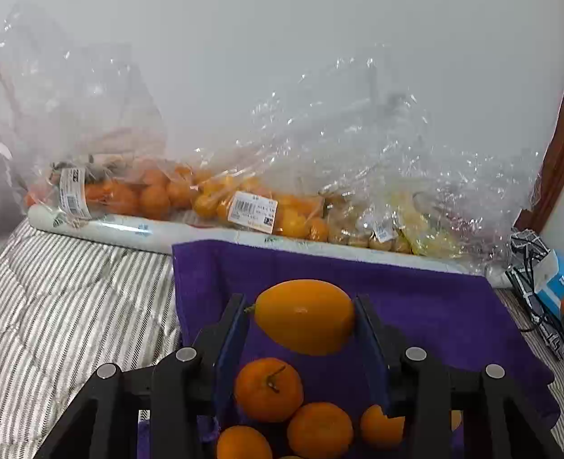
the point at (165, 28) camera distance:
27 centimeters
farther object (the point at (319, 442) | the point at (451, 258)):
the point at (451, 258)
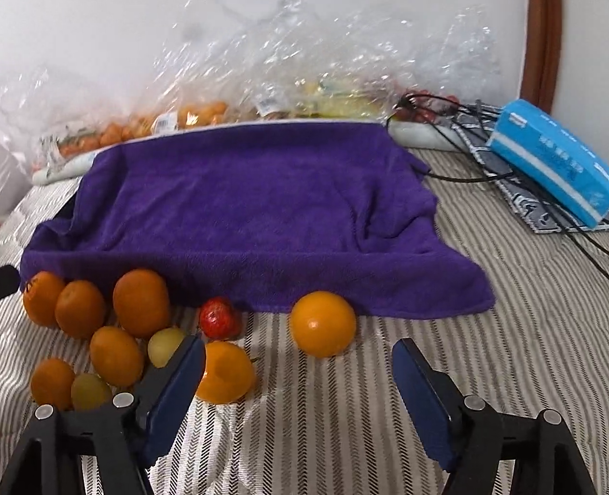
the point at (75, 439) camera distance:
5 centimeters
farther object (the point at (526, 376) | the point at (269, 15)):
the point at (269, 15)
